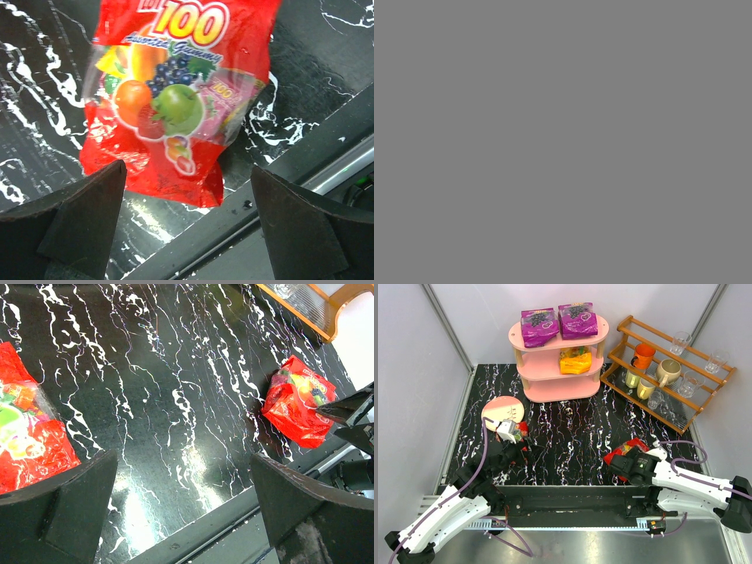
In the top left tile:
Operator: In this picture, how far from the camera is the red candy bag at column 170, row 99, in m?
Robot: Close to 0.158 m.
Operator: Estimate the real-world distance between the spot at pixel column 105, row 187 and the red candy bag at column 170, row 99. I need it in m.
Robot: Around 0.074 m.
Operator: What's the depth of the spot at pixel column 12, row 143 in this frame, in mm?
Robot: Around 280 mm.
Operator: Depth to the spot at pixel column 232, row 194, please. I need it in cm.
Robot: Approximately 23.0 cm.
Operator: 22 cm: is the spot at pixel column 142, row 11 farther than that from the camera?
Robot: no
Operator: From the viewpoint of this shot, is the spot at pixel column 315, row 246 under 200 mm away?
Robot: yes
